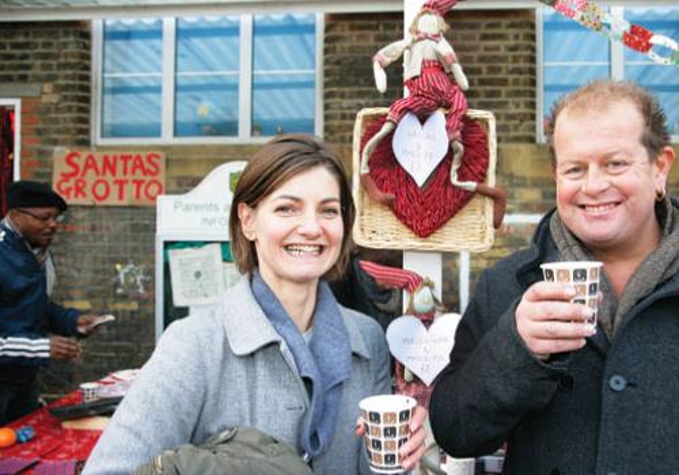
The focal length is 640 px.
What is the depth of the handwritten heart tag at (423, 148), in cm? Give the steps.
Edges: (416, 117), (416, 185)
True size ≈ 24.2 cm
Size in pixels = 185 − 117 = 68 px
Distance from the camera = focal length × true size / size in pixels = 640 × 24.2 / 68 = 227.8 cm
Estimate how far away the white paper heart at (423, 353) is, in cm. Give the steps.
Edges: (385, 336), (455, 336)
True size ≈ 24.3 cm
Size in pixels = 455 − 385 = 70 px
Distance from the camera = focal length × true size / size in pixels = 640 × 24.3 / 70 = 222.2 cm
